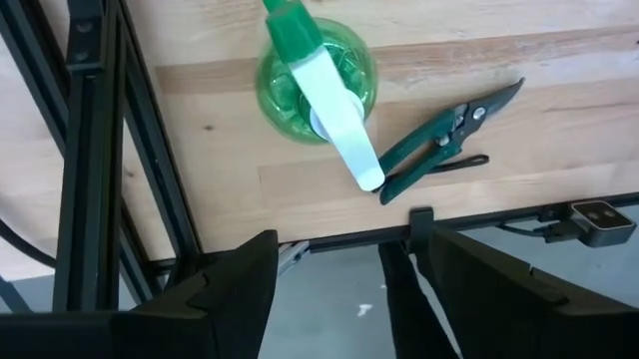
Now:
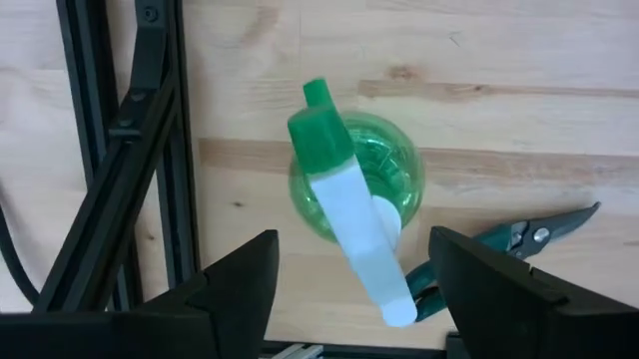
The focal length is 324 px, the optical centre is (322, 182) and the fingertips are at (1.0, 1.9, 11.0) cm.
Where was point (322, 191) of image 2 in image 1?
[302, 77]
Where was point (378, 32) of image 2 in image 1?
out of view
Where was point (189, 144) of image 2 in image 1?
[146, 73]
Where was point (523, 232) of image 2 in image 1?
[464, 114]
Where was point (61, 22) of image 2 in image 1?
out of view
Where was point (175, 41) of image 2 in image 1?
out of view
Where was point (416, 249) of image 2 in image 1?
[376, 143]
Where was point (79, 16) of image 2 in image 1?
out of view
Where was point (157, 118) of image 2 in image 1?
[111, 47]
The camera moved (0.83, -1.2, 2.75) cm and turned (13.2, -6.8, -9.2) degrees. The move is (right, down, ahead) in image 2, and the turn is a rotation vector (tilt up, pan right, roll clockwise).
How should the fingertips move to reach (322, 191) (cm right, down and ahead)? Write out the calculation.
In image 1: (302, 77)
Lens distortion: small
Without the rotation = (302, 77) rotated by (-13.2, 6.8, 9.2) degrees = (351, 156)
Parallax in y = 156 − 191 = -35 px
Pixels from centre = 156 − 182 = -26 px
Depth = (focal length × move down − pixels from centre × move ahead) / parallax = (324 × (-1.2) − (-26) × 2.75) / (-35) = (-388.8 − (-71.5)) / (-35) = -317.3 / (-35) = 9.1 cm
Right of the camera = (x − centre x) × depth / focal length = (322 − 322) × 9.1 / 324 = 0.0 cm
Down from the camera = (y − centre y) × depth / focal length = (191 − 182) × 9.1 / 324 = 0.3 cm
From the fingertips = (right, down, depth) − fingertips = (0.0, 0.3, 9.1) − (1.0, 1.9, 11.0) = (-1.0, -1.6, -1.9) cm
Would closing now pinch that exact spot? no
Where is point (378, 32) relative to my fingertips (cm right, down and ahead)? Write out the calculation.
In image 1: out of view, so can't triangulate
Depth by eye ≈ 23.1 cm
Right of the camera ≈ 4.1 cm
Down from the camera ≈ -10.8 cm
From the fingertips = (right, down, depth) − fingertips = (4.1, -10.8, 23.1) − (1.0, 1.9, 11.0) = (3.1, -12.7, 12.1) cm
Would closing now pinch that exact spot? no
